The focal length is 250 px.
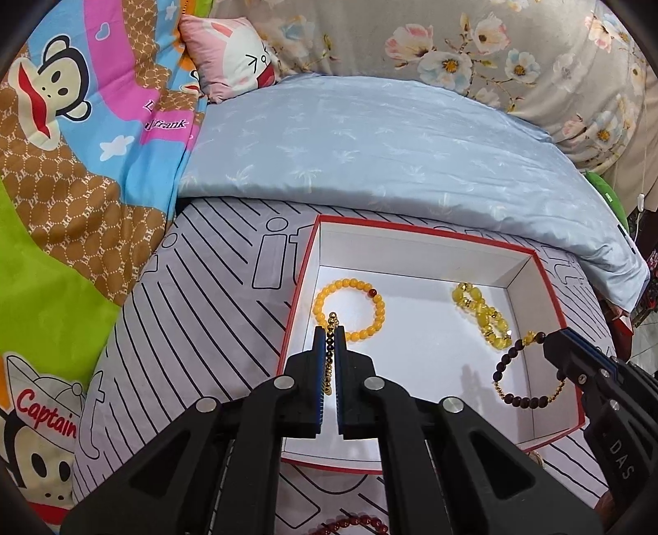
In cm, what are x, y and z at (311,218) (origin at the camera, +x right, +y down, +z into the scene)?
(-2.1, -6.0, 30.6)

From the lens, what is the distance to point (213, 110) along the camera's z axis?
0.531 meters

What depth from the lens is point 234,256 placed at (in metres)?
0.263

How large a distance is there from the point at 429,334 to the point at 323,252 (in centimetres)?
12.6

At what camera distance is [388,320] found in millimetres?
220

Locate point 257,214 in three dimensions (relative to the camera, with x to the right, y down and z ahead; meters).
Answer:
(-0.090, -0.067, 0.308)

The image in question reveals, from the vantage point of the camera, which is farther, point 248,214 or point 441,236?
point 248,214

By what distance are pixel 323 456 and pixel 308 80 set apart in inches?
38.18

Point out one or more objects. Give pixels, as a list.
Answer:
- dark round-bead bracelet [522, 378]
- red cardboard box [547, 290]

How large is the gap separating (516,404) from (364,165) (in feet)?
1.108

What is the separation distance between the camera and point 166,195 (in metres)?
0.293

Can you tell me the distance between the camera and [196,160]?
1.107 feet

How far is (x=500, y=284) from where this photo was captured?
0.796 feet

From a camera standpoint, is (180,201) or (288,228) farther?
(180,201)

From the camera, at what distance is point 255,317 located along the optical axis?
0.717 feet

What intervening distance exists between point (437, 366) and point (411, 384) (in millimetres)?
31

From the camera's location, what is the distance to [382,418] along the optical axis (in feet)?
0.207

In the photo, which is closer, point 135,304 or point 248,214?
point 135,304
